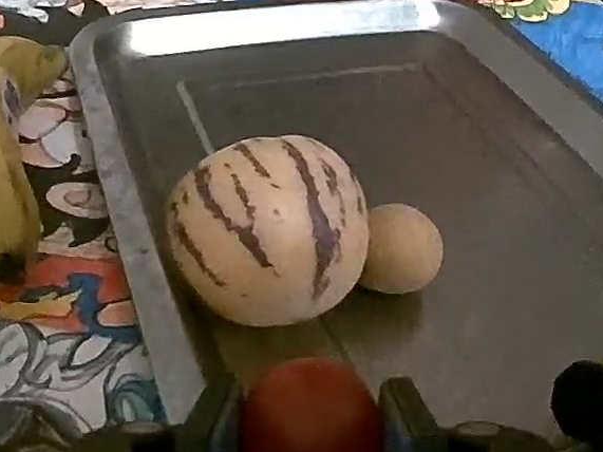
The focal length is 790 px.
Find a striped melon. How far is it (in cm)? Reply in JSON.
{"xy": [269, 215], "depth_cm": 18.8}
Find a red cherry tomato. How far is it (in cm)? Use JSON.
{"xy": [311, 416], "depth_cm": 12.7}
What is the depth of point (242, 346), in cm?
20.7
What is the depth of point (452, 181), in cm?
28.4
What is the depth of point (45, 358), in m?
0.19
